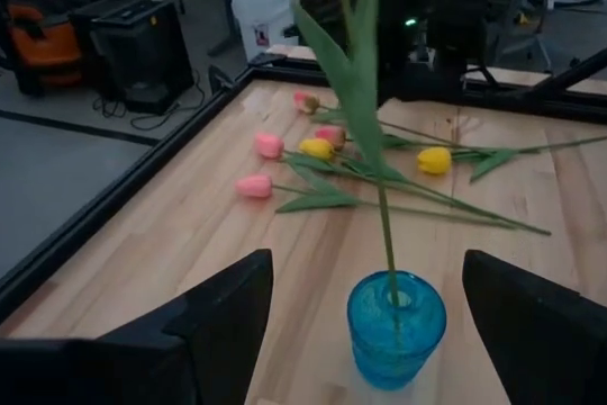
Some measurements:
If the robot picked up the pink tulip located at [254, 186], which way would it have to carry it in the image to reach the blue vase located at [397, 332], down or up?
down

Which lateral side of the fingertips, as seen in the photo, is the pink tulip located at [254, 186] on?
left

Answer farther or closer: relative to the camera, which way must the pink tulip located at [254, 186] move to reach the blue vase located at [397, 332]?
closer

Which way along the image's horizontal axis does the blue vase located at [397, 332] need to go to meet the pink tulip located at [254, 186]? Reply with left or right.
left

